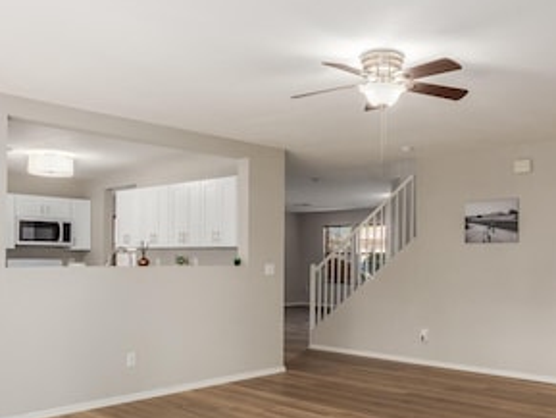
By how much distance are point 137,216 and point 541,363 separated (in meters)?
5.57

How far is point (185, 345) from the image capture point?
230 inches

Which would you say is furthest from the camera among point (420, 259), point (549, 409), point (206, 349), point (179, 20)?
point (420, 259)

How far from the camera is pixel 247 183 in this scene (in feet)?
21.2

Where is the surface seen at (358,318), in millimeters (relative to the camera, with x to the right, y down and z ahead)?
(1082, 1458, 7820)

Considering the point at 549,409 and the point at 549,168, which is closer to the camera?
the point at 549,409

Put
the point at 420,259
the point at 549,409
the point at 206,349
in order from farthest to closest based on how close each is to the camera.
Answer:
1. the point at 420,259
2. the point at 206,349
3. the point at 549,409

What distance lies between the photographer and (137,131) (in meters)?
5.59

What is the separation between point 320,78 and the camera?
4.13 meters

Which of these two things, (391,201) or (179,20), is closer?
(179,20)

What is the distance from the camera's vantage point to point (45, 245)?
908 centimetres

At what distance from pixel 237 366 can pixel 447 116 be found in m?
3.25

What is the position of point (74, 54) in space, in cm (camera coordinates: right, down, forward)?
(-119, -90, 383)

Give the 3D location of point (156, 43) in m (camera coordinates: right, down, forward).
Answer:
(-0.66, -0.91, 3.57)

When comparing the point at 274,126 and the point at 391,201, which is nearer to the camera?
the point at 274,126

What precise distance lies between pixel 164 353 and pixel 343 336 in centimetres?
305

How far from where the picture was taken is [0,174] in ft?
15.7

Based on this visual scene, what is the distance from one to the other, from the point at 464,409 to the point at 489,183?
106 inches

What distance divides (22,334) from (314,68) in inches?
119

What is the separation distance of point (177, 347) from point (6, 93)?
2.60 metres

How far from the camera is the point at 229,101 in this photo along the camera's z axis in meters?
4.81

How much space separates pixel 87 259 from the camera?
9.78 meters

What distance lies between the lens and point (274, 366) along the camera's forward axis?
259 inches
